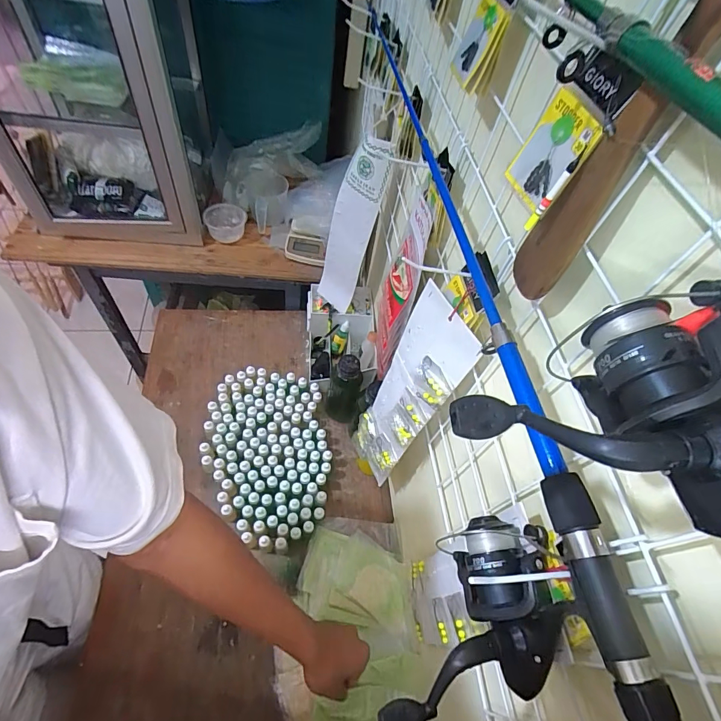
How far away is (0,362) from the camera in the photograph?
222 mm

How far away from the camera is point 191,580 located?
1.331 ft

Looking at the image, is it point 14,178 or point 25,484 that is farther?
point 14,178

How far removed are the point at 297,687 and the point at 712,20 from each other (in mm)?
781

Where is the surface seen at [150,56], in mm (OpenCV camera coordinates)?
(-400, -579, 764)

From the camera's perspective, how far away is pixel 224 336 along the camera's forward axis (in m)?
0.95

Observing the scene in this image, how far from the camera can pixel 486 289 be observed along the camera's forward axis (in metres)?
0.36

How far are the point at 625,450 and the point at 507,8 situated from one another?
0.34 meters

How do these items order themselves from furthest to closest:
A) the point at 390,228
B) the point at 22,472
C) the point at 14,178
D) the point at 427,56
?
the point at 14,178 → the point at 390,228 → the point at 427,56 → the point at 22,472

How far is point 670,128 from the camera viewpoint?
0.665 feet

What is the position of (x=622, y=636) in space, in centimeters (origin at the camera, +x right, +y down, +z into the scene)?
(13.1, 13.8, 20.0)

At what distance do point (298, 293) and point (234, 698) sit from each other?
79.8 centimetres

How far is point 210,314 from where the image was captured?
3.193ft

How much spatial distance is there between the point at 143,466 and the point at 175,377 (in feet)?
1.85

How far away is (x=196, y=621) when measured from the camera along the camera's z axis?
25.06 inches

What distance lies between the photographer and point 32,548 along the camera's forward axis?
29.1 centimetres

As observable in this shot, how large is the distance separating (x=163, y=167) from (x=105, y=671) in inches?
37.45

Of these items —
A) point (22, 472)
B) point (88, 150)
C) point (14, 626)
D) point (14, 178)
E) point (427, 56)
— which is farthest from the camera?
point (88, 150)

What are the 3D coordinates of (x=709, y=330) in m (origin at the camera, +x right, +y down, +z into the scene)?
(0.147, -0.013, 0.169)

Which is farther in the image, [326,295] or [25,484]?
[326,295]

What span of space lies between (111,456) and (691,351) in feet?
1.22

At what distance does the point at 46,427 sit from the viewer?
0.26 metres

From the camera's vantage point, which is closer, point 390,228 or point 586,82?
point 586,82
